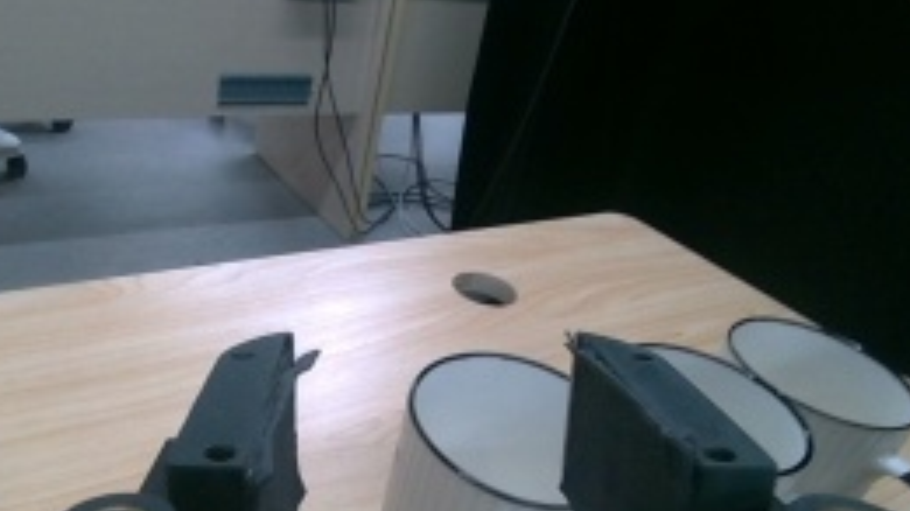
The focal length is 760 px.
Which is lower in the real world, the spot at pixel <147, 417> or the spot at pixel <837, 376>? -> the spot at pixel <147, 417>
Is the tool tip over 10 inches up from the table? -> nope
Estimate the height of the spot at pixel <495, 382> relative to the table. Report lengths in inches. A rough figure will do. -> ~3 inches
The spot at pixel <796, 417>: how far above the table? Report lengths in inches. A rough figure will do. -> ~4 inches
